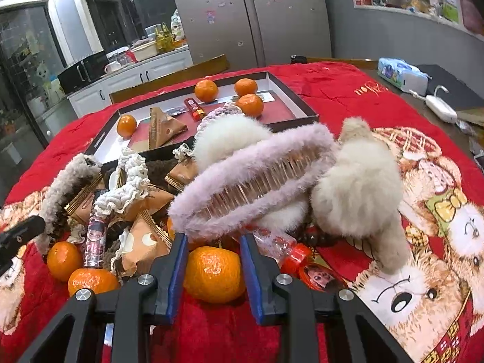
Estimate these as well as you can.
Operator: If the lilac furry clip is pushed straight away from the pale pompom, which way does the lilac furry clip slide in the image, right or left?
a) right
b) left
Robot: b) left
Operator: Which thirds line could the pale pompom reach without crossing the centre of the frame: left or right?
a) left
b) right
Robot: b) right
